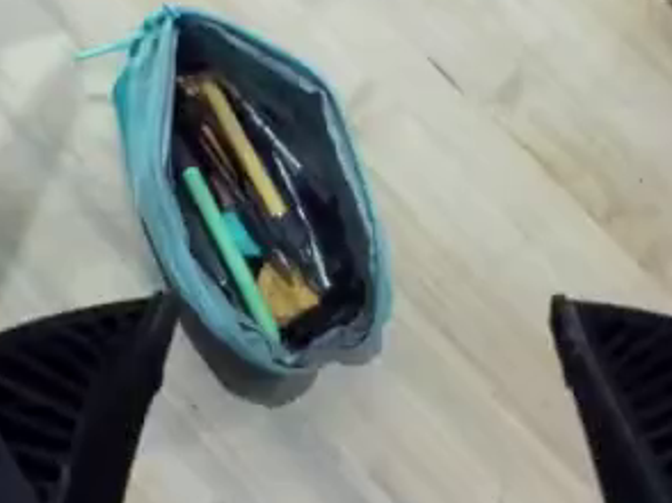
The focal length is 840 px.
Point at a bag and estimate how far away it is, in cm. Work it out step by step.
Position in the image: (186, 42)
Endpoints: (180, 8), (318, 367)
Apparent size = √((318 - 180)² + (367 - 8)²) = 385 px
True size ≈ 20.8 cm
Distance = focal length · true size / apparent size = 840 · 20.8 / 385 = 45.4 cm
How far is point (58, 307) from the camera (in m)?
0.472
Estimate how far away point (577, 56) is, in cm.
60.7
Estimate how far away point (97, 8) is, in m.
0.548
